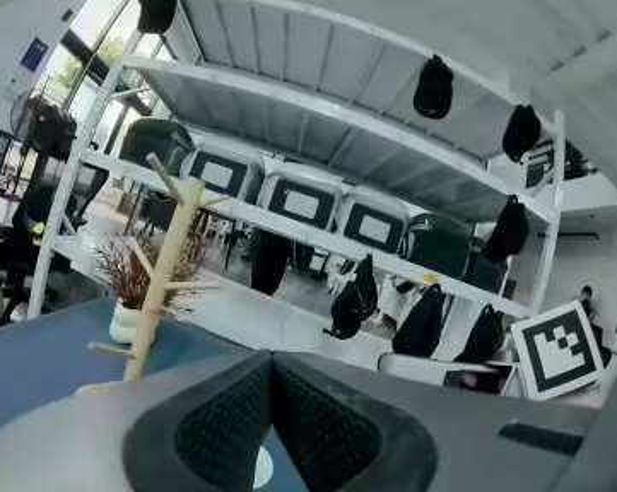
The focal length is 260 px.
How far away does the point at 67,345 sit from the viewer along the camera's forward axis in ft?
1.03

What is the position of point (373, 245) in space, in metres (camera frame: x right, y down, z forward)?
(0.252, -0.002, 1.003)

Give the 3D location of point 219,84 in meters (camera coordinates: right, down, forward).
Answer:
(-0.296, -0.565, 0.761)

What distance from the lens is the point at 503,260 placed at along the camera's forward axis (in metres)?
0.87

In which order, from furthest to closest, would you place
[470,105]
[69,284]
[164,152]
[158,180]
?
[69,284] > [470,105] > [164,152] > [158,180]

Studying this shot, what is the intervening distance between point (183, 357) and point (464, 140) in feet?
5.55

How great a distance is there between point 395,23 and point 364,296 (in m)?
1.81

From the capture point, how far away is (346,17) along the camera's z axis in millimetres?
796

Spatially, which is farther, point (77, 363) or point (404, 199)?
point (404, 199)

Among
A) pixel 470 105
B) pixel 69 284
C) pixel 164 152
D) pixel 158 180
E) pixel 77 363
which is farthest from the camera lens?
pixel 69 284

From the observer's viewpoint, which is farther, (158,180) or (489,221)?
(489,221)

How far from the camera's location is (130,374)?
0.799 ft

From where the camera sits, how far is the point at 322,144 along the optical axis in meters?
1.15

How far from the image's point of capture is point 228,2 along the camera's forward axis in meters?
0.80

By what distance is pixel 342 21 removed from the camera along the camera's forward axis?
2.609 ft

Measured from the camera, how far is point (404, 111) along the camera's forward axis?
1.31m

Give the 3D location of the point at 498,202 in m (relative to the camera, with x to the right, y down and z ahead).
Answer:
(0.863, -0.182, 1.053)

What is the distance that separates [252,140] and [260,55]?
1.567 ft

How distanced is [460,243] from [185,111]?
1476 millimetres

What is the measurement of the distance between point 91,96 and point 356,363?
5822mm

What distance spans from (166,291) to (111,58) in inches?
231.58

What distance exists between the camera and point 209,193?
2.493ft

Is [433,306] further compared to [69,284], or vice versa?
[69,284]
